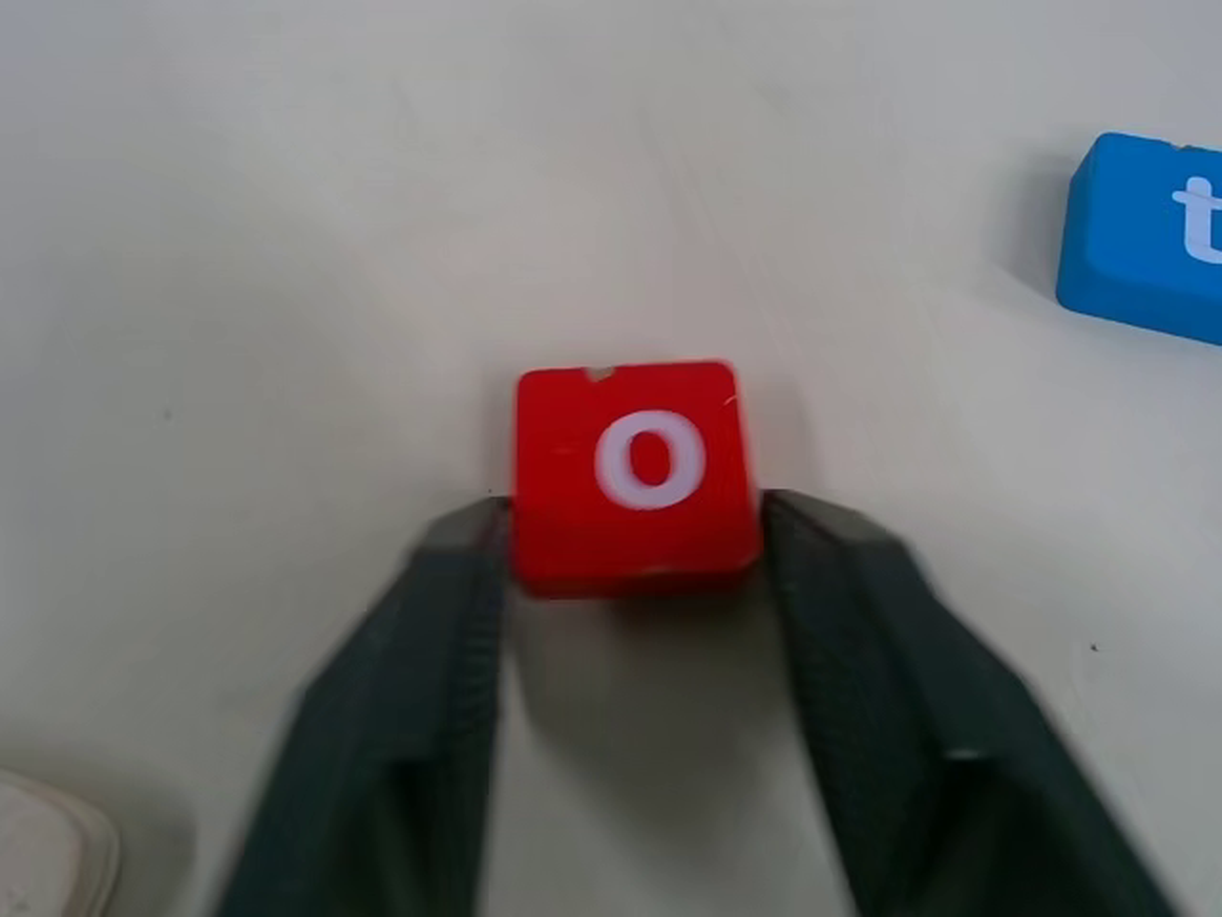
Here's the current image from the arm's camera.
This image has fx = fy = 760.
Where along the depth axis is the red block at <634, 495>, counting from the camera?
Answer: Roughly 9.9 centimetres
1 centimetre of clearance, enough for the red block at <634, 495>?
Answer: No
